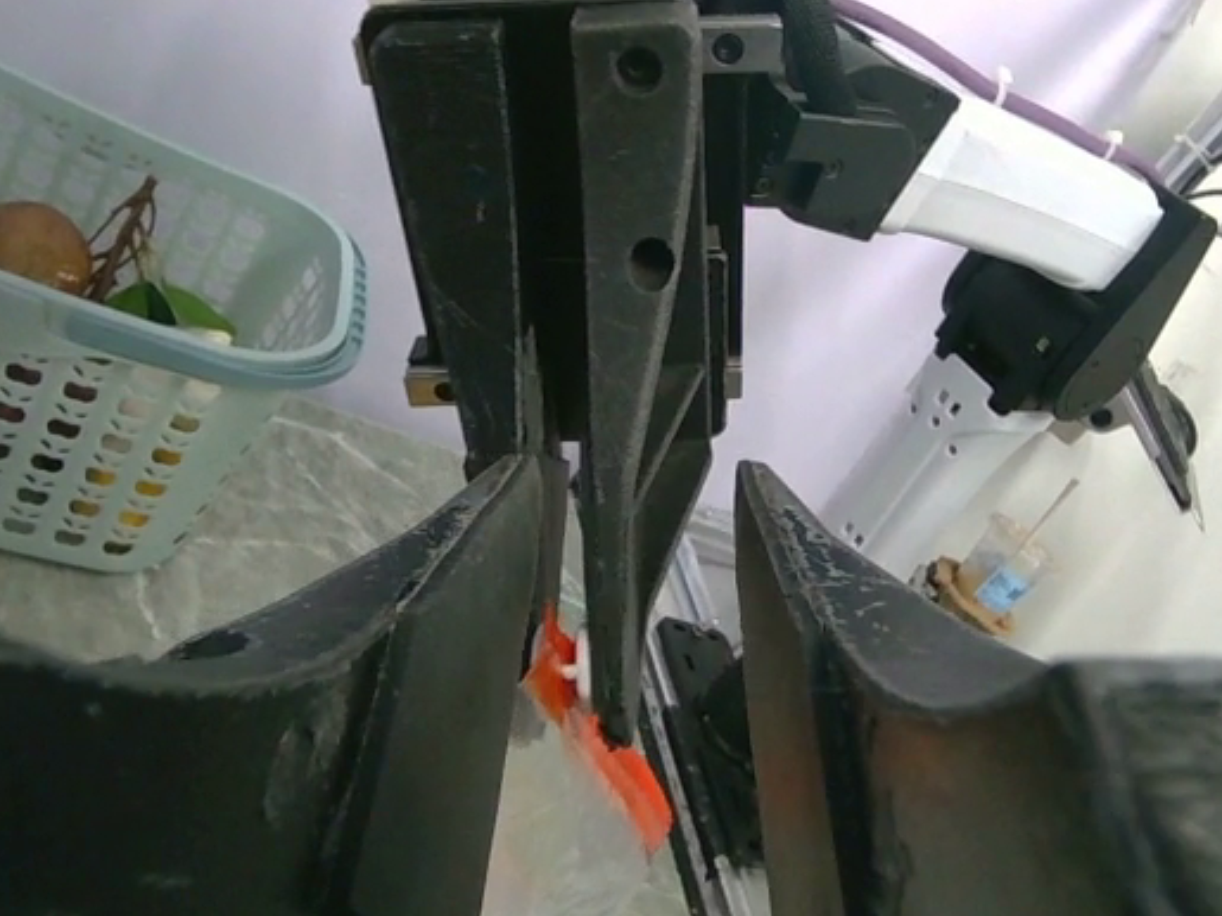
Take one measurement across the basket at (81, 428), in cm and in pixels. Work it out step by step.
Physical span: about 24.1 cm
Edge pixels: (139, 134), (139, 568)
Apparent span = 568 - 134 = 434 px
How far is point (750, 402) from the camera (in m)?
0.91
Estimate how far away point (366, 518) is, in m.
0.64
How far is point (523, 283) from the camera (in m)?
0.17
